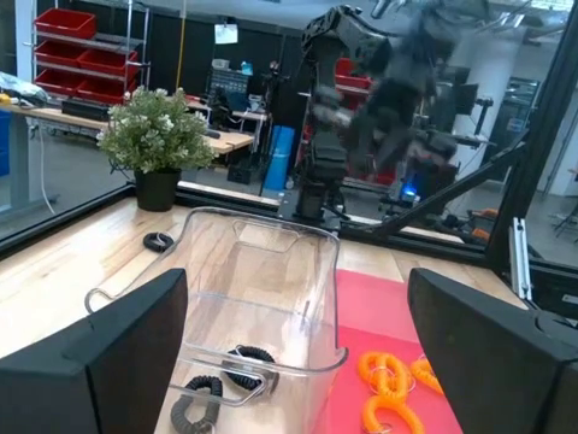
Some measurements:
Query: Of point (271, 304) and point (90, 58), which sits deeper in the scene?
Result: point (90, 58)
Query: What's the range from the camera to point (47, 396)? In millimetres, please.
Result: 46
Query: How far is point (323, 200) from where the picture was taken? In millimetres, please.
Result: 762
Query: Please report the distance between the lens and point (258, 320). In millimetres, please.
Result: 456
Query: in the picture how much farther away point (477, 52) is than point (30, 409)
In millimetres, please.
Result: 4016
Query: Please compute the straight-line distance between point (47, 396) and point (90, 58). In millimetres, please.
Result: 4776
